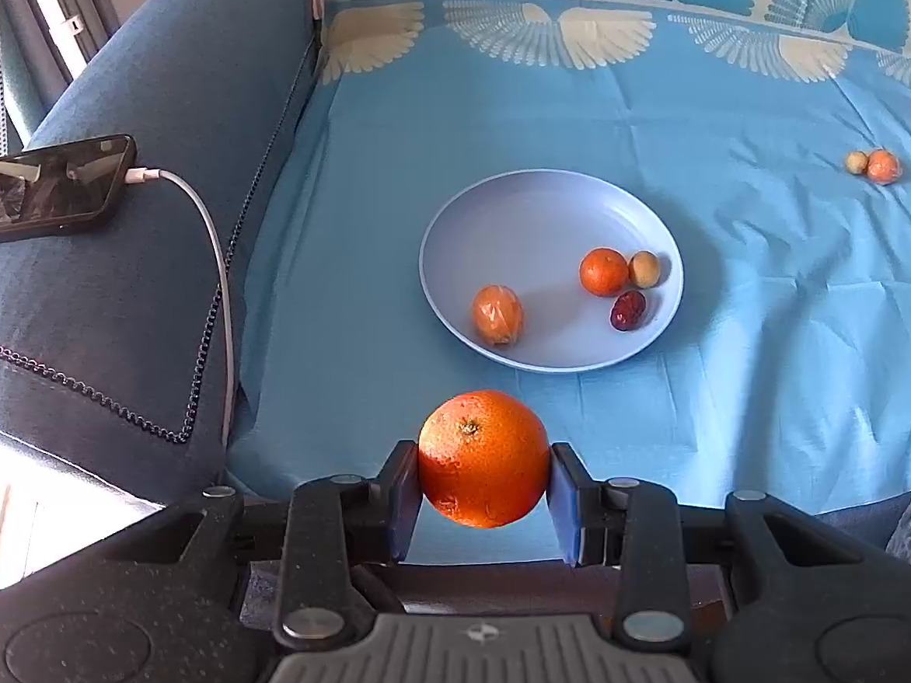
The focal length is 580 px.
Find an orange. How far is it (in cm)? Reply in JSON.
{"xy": [483, 458], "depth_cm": 13.4}
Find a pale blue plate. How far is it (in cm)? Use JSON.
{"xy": [450, 231], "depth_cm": 44.7}
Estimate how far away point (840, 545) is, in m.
0.072
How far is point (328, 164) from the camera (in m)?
0.509
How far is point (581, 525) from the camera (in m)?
0.105
